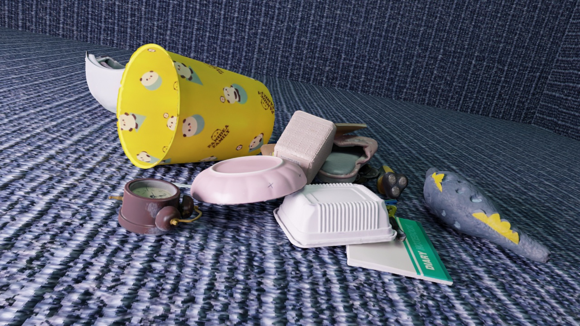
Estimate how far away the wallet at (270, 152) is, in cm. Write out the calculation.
Edges: (262, 145), (313, 178)
Real size across the view ≈ 12.4 cm
Apparent size = √((313 − 262)² + (178 − 145)²) = 61 px
Focal length ≈ 420 px
Depth = focal length × real size / apparent size = 420 × 12.4 / 61 = 85.4 cm
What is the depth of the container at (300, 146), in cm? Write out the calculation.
Edges: (334, 124), (305, 174)
Real size across the view ≈ 11.2 cm
Apparent size = √((334 − 305)² + (174 − 124)²) = 58 px
Depth = focal length × real size / apparent size = 420 × 11.2 / 58 = 81.1 cm
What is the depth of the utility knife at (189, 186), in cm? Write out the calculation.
Edges: (171, 182), (271, 199)
Real size across the view ≈ 17.8 cm
Apparent size = √((271 − 171)² + (199 − 182)²) = 101 px
Depth = focal length × real size / apparent size = 420 × 17.8 / 101 = 74.0 cm
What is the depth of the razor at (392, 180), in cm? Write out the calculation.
Edges: (379, 169), (407, 184)
Real size across the view ≈ 7.3 cm
Apparent size = √((407 − 379)² + (184 − 169)²) = 32 px
Depth = focal length × real size / apparent size = 420 × 7.3 / 32 = 95.8 cm
